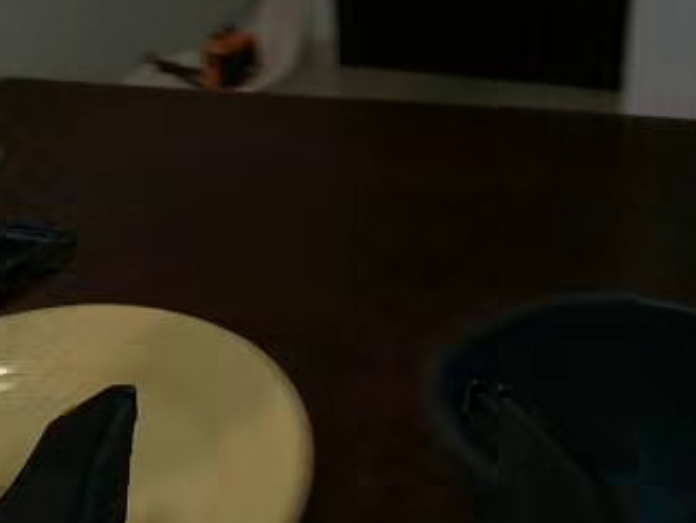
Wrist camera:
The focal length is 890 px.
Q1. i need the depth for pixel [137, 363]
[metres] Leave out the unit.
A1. 0.333

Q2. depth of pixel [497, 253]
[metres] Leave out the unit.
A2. 0.412

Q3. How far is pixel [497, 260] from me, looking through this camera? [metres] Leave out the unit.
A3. 0.406

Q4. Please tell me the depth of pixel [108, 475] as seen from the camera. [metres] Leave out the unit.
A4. 0.086

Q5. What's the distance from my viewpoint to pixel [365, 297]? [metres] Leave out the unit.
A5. 0.384

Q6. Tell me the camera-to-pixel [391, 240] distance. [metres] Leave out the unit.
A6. 0.429

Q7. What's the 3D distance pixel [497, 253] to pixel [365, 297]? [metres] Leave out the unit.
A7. 0.068

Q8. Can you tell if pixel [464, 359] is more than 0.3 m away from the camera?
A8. No

